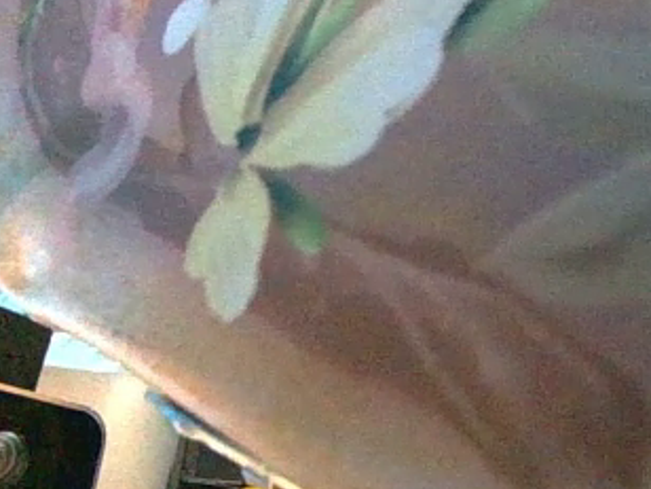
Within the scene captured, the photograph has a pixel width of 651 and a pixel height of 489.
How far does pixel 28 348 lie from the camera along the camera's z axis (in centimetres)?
16.6

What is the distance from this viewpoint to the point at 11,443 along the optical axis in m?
0.160

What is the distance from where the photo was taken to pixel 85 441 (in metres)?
0.171

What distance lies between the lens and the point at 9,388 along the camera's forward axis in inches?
6.29

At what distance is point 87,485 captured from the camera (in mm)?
170

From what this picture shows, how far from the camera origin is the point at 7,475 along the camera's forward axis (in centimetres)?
15.9

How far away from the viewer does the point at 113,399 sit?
7.11 inches
